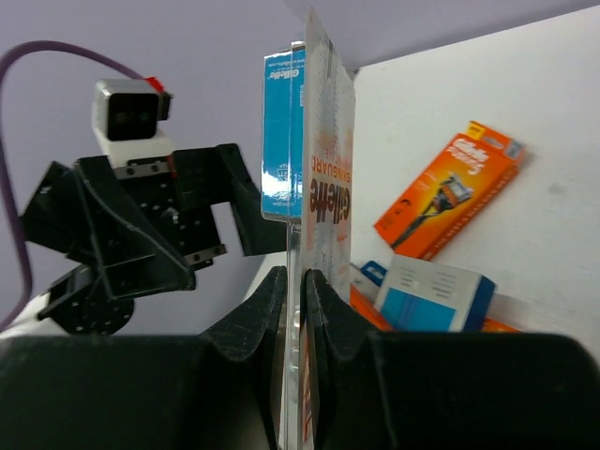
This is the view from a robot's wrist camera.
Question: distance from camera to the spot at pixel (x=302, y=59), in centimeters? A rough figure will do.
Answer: Maybe 14 cm.

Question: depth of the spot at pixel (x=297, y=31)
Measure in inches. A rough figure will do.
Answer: The spot at pixel (x=297, y=31) sits about 31 in away.

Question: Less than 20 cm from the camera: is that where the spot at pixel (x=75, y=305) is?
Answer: No.

